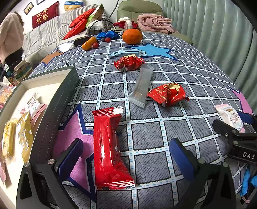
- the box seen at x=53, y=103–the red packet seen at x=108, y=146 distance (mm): 91
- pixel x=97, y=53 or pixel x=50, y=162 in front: pixel x=50, y=162
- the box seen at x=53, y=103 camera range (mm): 107
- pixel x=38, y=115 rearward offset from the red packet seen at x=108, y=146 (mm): 24
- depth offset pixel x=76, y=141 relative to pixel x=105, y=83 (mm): -85
